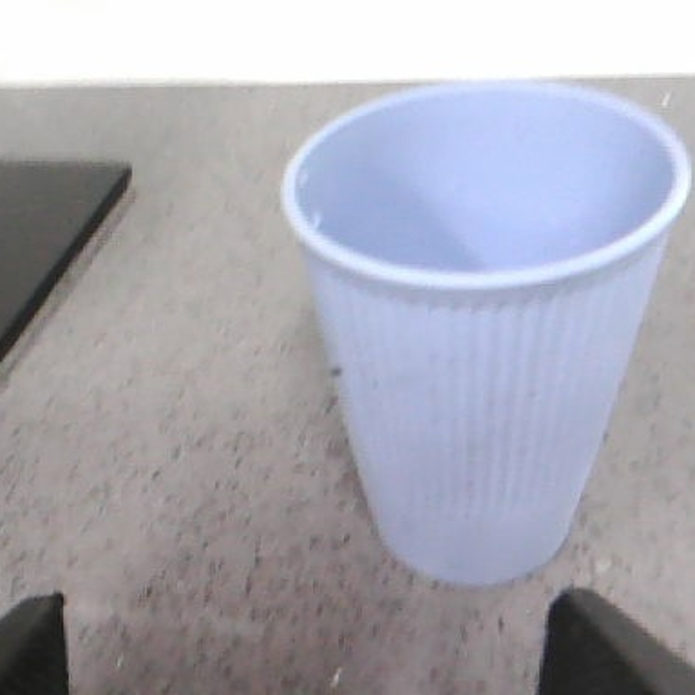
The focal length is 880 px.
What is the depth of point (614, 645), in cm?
9.7
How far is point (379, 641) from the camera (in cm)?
22.7
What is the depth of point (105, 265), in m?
0.379
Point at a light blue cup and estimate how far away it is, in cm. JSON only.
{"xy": [480, 225], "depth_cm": 22.6}
